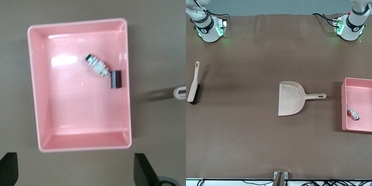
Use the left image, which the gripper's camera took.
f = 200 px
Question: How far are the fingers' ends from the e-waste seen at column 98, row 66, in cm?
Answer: It's 41.5 cm.

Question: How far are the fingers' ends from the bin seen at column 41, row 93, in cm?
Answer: It's 38.7 cm.

